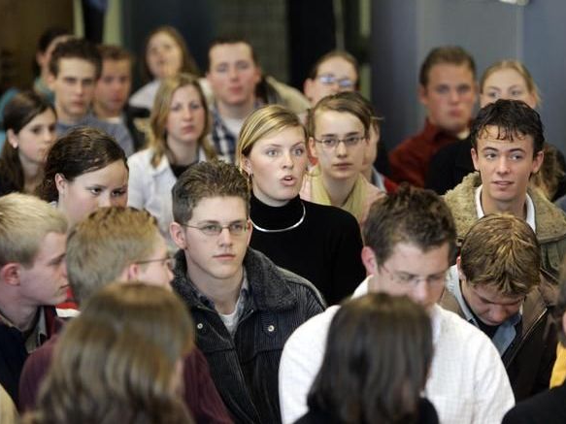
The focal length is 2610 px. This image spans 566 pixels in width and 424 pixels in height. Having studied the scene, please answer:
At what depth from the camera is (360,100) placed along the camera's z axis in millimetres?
10967

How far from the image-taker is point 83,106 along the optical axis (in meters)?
14.1

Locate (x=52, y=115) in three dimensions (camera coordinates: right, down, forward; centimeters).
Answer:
(-108, -45, 1228)

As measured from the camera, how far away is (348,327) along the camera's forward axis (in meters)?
6.02

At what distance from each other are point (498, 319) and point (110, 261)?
5.66 feet

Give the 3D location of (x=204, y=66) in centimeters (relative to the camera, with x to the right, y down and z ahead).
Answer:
(-64, -119, 2139)

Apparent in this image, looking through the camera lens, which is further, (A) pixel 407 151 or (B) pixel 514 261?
(A) pixel 407 151

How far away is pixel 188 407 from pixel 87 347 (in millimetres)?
1292

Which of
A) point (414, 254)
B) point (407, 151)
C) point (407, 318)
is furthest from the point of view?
point (407, 151)

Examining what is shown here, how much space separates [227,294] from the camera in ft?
27.7

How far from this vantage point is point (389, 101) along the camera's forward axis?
16106mm

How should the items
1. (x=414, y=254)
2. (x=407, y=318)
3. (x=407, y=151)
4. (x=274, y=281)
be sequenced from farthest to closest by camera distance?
1. (x=407, y=151)
2. (x=274, y=281)
3. (x=414, y=254)
4. (x=407, y=318)

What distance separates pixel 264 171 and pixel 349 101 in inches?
44.9

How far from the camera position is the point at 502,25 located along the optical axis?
13994mm

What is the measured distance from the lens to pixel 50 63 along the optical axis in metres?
14.4

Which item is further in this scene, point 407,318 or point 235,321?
point 235,321

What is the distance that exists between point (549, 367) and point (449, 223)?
4.04 feet

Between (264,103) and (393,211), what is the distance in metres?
7.33

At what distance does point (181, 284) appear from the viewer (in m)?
8.36

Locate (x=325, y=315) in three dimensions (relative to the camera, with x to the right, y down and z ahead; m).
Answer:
(0.12, 0.29, 7.30)

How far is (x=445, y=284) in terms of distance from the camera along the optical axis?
28.4 feet

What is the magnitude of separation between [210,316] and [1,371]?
2.61ft

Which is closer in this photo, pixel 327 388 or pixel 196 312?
pixel 327 388
